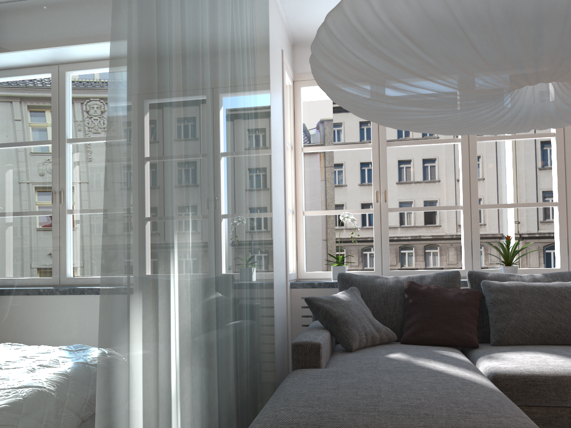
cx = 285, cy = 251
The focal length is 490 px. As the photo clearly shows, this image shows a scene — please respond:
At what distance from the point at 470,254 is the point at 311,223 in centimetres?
5828

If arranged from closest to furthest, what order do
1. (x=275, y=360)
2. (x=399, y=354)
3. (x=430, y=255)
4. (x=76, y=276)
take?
1. (x=76, y=276)
2. (x=399, y=354)
3. (x=275, y=360)
4. (x=430, y=255)

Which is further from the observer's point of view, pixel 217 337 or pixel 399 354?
pixel 399 354

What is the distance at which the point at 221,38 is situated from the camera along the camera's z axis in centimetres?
212

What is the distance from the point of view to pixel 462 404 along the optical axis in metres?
1.74

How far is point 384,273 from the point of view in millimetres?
3938

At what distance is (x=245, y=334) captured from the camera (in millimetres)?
2401

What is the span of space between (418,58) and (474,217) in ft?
9.06

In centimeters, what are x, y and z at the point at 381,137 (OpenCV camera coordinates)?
(77, -91, 397)

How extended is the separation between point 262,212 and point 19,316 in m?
2.03

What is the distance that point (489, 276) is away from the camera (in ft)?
10.7

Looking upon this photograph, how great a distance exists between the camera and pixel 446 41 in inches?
48.4

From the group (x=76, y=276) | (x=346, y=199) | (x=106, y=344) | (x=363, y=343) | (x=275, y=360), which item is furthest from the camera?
(x=346, y=199)

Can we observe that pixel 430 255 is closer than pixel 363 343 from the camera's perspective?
No

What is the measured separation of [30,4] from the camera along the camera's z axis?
0.92 metres

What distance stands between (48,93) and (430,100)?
1.10m

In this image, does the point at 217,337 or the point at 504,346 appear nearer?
the point at 217,337

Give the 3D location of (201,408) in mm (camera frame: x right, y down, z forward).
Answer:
(-303, 569, 1778)

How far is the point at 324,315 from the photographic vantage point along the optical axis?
2925 mm

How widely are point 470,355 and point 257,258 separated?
1.37 m

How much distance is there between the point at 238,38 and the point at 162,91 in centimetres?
107

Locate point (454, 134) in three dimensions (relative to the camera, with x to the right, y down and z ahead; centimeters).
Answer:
(69, -48, 202)

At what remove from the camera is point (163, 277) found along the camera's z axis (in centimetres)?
148
